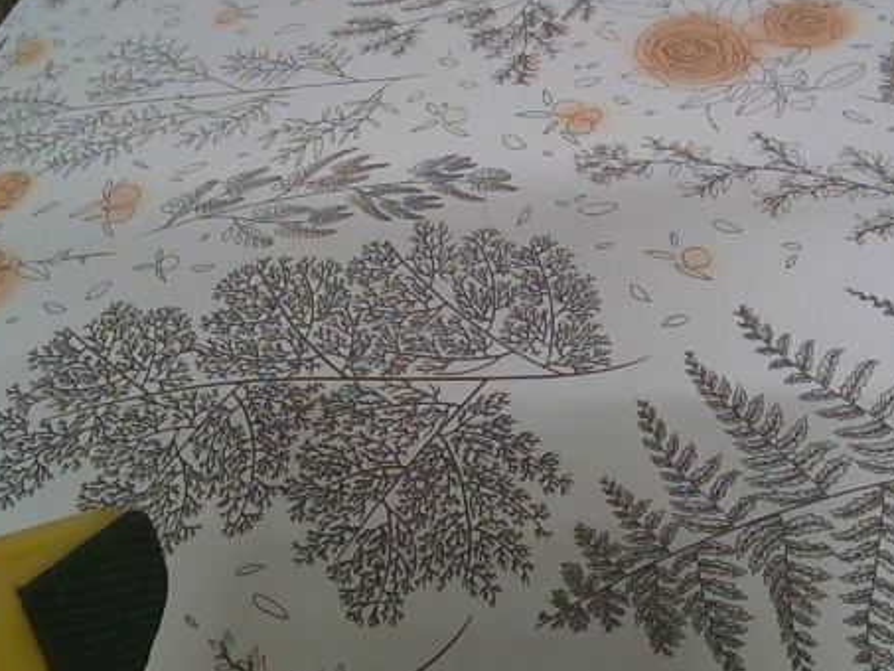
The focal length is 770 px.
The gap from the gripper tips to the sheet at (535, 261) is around 12.3 cm.
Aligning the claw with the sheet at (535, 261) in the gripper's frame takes 0.3 cm to the right and 2.1 cm down.
